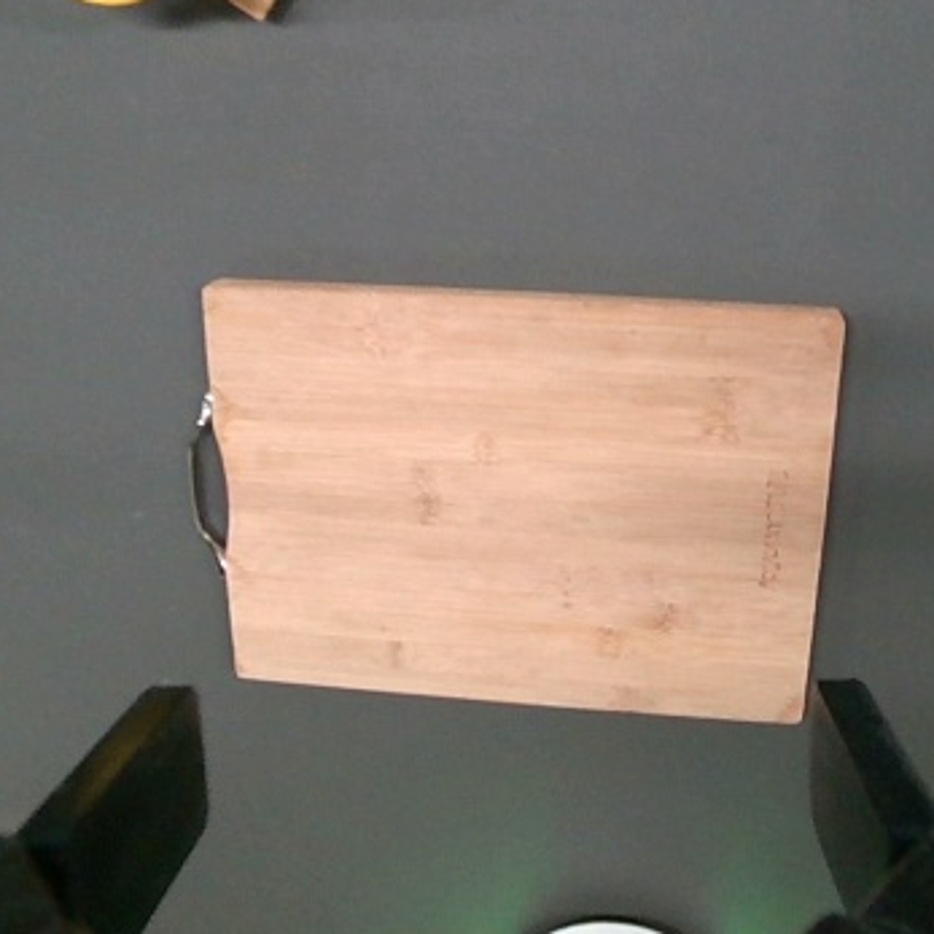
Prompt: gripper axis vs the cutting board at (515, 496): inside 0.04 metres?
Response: no

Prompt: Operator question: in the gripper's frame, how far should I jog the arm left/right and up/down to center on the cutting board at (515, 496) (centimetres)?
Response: The gripper should go 2.3 centimetres left and 4.8 centimetres down.

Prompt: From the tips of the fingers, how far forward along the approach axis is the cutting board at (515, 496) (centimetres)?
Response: It's 39.4 centimetres.

